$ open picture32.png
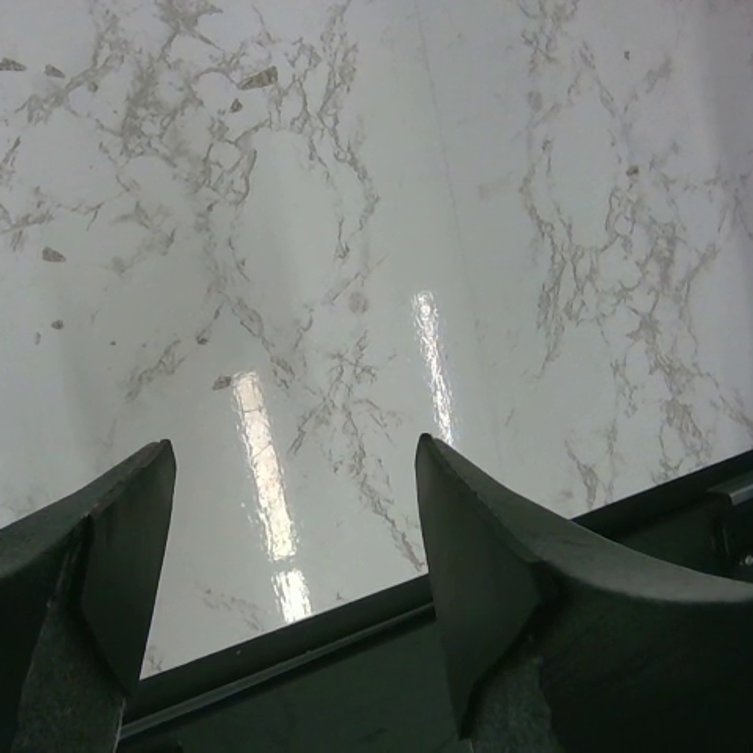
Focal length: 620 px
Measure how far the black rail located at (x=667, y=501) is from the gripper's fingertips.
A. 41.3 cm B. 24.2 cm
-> A
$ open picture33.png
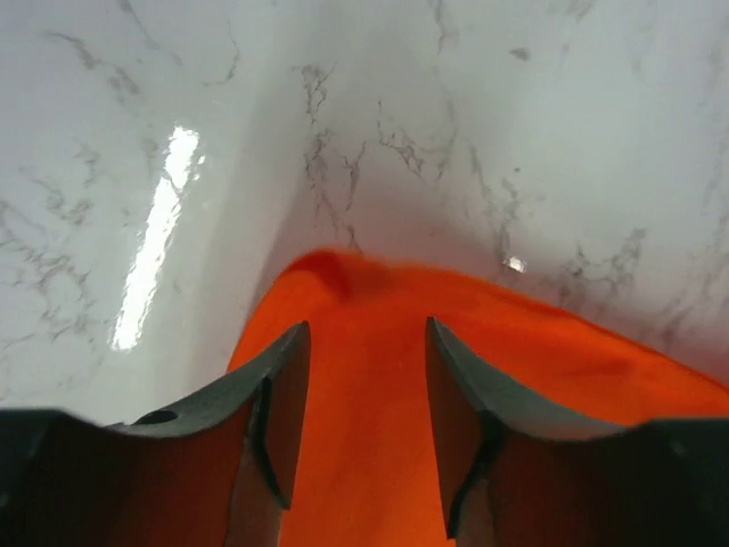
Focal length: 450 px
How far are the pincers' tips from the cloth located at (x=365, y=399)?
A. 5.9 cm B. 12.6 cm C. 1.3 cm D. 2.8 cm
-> B
